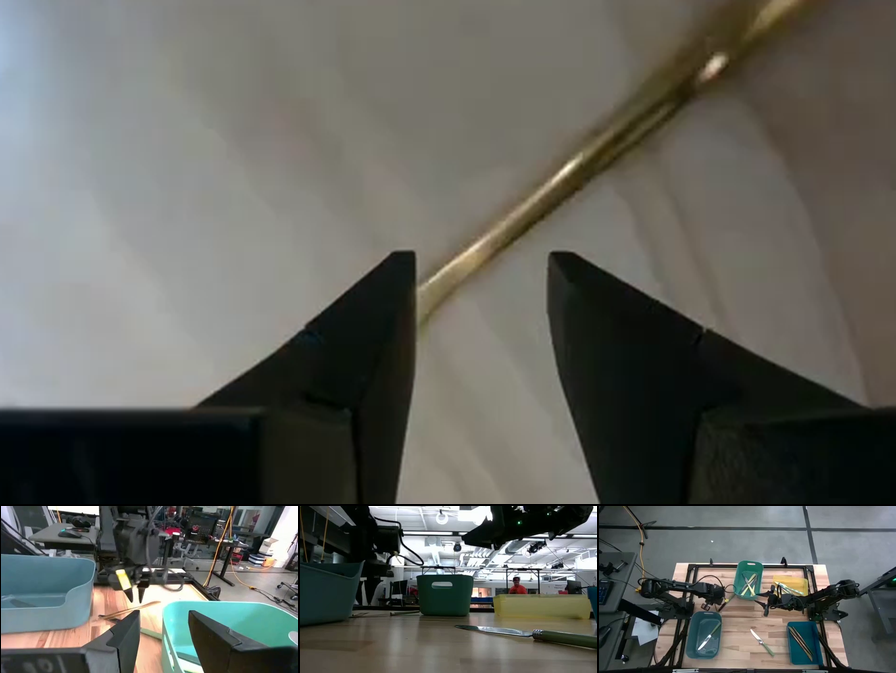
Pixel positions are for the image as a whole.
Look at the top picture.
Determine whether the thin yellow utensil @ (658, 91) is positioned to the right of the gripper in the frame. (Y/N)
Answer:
Y
